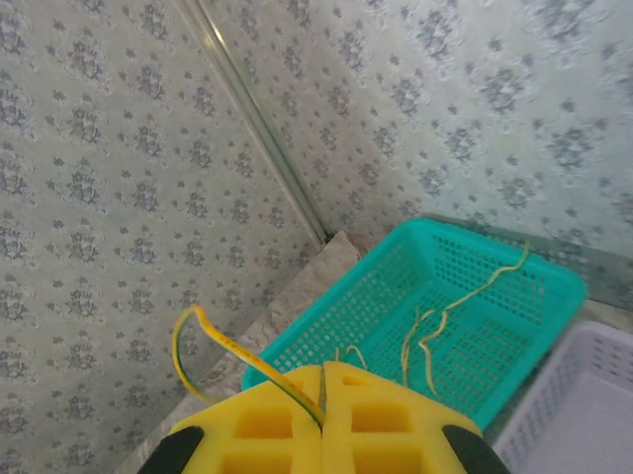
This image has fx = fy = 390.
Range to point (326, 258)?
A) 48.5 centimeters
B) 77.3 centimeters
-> B
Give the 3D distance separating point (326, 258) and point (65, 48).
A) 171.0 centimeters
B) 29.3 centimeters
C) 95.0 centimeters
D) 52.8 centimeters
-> D
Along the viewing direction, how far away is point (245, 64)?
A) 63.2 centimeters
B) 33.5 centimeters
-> A
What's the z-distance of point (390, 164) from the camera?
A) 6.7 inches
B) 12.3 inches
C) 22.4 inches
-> C
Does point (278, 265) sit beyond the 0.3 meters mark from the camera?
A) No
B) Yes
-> B
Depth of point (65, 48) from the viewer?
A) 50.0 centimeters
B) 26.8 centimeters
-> A
